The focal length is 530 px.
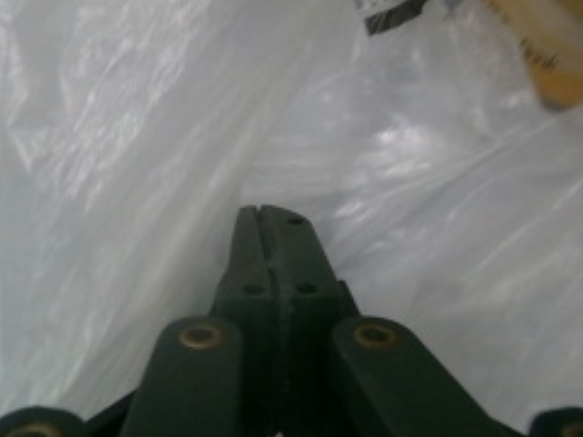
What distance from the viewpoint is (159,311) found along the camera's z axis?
100mm

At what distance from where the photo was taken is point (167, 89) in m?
0.122

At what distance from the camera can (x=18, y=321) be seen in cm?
9.9

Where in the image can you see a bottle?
[569,35]

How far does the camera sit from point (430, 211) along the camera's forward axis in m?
0.106

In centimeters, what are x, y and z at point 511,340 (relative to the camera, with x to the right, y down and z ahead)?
(3.7, 2.1, 9.8)

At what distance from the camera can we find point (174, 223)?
4.24 inches

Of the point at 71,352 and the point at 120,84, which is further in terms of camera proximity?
the point at 120,84

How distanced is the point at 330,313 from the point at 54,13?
0.109 m

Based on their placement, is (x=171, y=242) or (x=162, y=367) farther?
(x=171, y=242)

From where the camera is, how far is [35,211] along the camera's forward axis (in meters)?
0.108

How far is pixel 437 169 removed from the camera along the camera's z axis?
11.0cm

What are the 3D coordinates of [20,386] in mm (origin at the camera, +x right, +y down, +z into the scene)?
(-53, 33, 96)

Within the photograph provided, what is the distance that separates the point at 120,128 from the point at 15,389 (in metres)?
0.060

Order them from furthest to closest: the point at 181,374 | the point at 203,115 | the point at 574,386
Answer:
the point at 203,115 → the point at 574,386 → the point at 181,374

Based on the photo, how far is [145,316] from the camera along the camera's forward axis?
3.94 inches

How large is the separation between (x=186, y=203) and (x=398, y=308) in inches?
1.83

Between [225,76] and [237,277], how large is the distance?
0.058 metres
